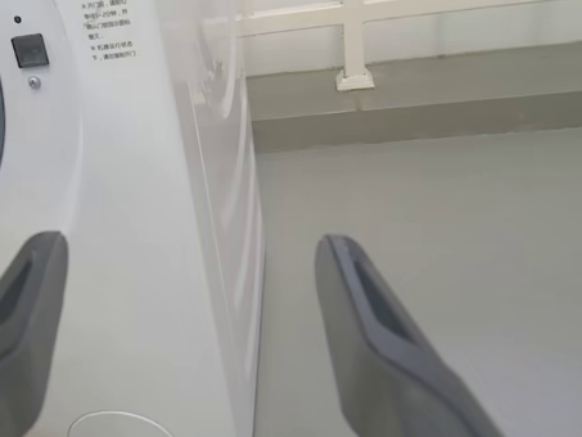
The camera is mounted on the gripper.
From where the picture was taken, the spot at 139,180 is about 41.8 cm away.
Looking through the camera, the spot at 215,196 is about 50.6 cm away.
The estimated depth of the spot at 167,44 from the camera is 37.6 cm.
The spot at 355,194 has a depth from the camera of 102.6 cm.
